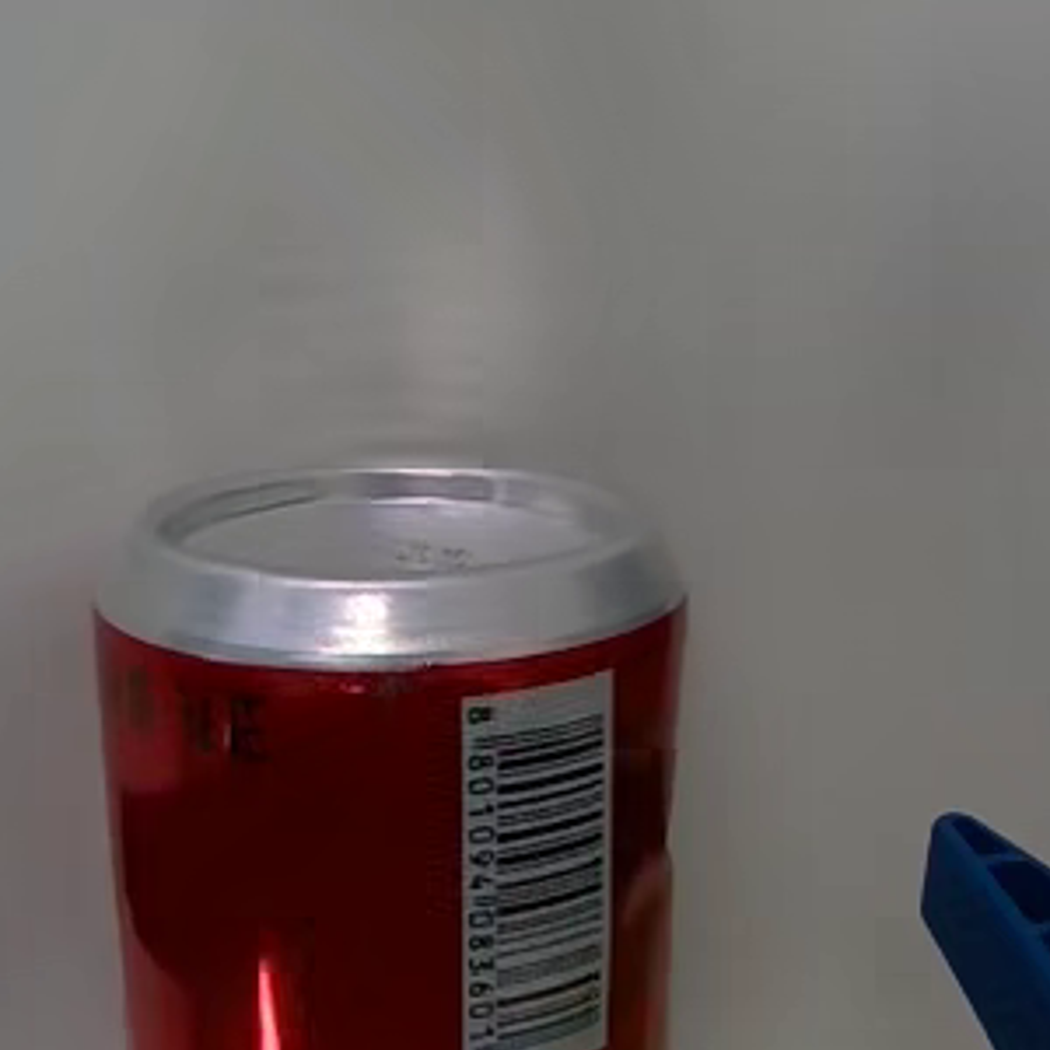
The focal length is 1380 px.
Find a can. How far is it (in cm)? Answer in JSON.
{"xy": [390, 838], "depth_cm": 10.1}
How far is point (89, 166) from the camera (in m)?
0.136
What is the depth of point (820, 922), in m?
0.174
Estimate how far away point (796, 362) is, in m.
0.158
